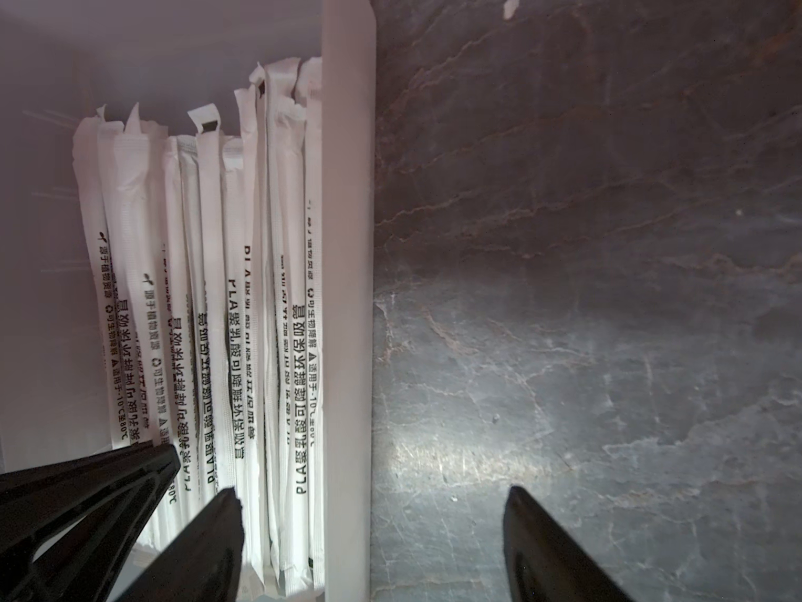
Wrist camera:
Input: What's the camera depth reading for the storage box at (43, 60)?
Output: The camera is 180 mm from the storage box.
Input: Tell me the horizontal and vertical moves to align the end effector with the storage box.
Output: Shift 167 mm to the left and 114 mm up.
